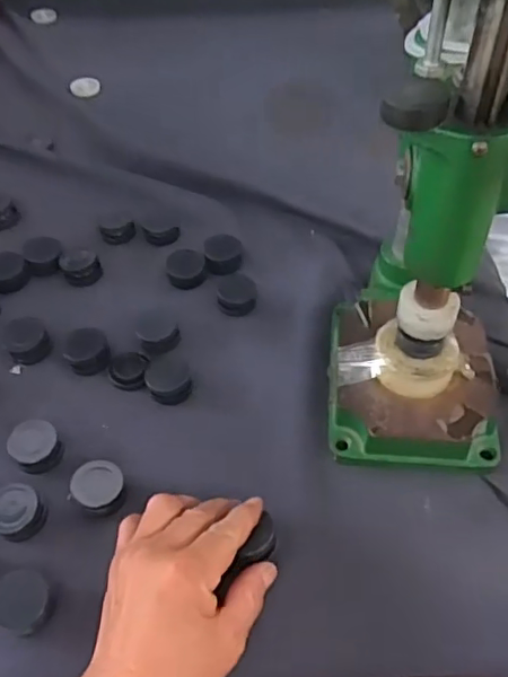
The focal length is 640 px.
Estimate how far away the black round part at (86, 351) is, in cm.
50.2
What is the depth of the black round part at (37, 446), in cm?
44.5
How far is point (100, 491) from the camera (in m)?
0.403
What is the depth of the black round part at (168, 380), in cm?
49.0
